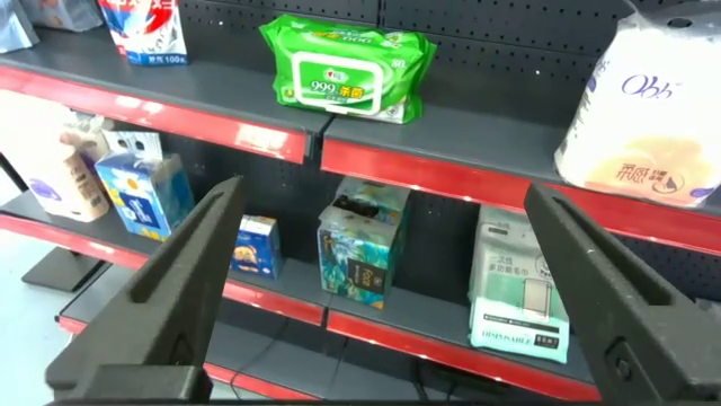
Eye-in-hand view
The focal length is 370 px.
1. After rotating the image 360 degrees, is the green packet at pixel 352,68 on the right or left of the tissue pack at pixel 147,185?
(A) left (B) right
B
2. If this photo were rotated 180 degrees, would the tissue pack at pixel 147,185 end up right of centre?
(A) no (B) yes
B
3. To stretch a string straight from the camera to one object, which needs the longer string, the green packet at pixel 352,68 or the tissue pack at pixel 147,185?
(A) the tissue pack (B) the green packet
A
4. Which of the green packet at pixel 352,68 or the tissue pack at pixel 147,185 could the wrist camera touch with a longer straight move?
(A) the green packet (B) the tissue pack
B
